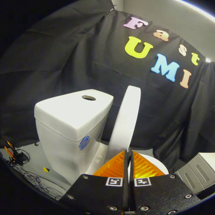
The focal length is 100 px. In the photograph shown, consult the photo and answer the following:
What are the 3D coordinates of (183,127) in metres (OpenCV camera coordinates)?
(1.024, 0.314, 1.019)

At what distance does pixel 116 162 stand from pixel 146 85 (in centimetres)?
103.6

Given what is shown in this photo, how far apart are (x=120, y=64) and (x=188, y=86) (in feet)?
3.423

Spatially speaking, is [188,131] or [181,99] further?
[181,99]

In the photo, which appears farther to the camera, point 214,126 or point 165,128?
point 165,128

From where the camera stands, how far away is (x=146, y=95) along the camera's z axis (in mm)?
1009

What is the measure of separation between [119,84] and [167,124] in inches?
34.45

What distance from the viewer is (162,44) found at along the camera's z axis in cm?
88.7

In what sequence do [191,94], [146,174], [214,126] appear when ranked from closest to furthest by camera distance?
[146,174], [214,126], [191,94]

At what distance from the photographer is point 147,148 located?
113.1cm

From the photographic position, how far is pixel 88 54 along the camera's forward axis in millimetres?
855

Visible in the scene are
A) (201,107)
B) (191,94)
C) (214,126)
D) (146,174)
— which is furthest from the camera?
(191,94)

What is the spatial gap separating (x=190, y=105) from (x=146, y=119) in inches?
28.89

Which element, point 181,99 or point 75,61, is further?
point 181,99

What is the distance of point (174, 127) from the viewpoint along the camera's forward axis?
43.44 inches

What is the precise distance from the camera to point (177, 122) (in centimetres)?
108.9

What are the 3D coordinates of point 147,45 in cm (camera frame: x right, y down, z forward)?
(42.1, -88.7, 89.5)

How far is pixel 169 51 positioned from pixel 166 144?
1478mm

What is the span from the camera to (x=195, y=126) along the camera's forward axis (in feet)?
2.780

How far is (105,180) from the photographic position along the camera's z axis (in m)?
0.063

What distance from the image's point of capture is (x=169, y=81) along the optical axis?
39.25 inches

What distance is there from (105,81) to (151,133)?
0.896m

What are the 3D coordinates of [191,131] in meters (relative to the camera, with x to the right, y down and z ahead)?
(1.059, 0.357, 0.872)
